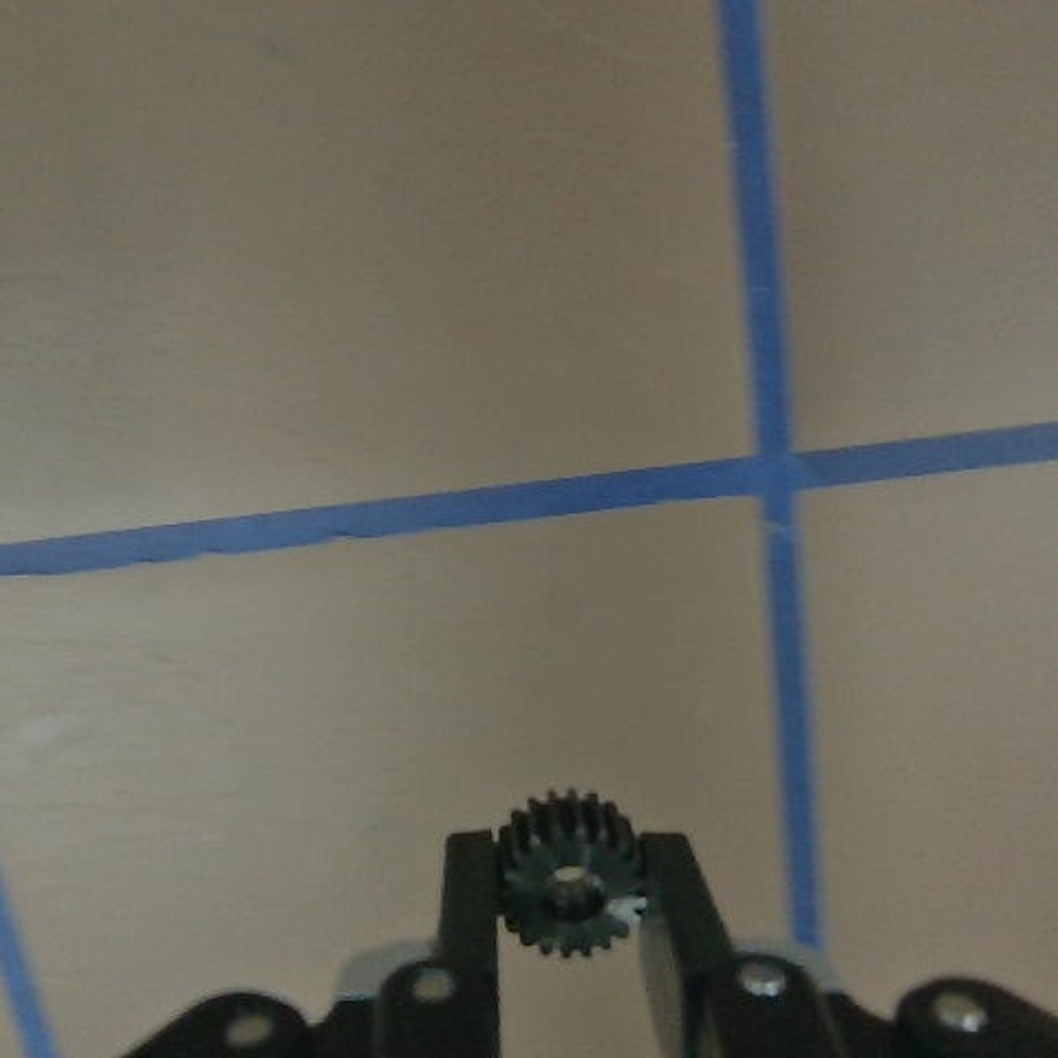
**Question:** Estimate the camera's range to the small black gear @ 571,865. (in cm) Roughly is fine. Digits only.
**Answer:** 14

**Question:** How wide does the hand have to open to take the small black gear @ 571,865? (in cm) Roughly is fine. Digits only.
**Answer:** 2

